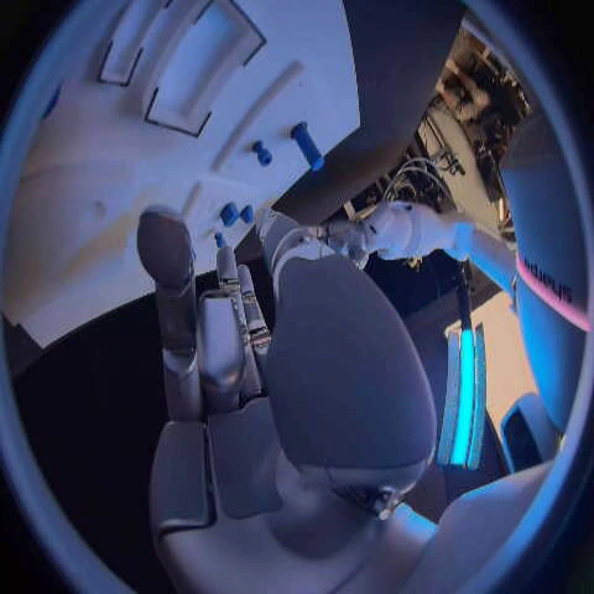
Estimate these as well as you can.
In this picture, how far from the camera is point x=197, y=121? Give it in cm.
7.7
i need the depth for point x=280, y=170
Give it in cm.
20.8
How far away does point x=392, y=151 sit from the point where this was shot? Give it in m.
0.365
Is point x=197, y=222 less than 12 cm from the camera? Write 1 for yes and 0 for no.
0
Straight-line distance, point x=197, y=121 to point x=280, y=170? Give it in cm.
14.8
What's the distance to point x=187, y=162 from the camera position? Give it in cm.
11.4
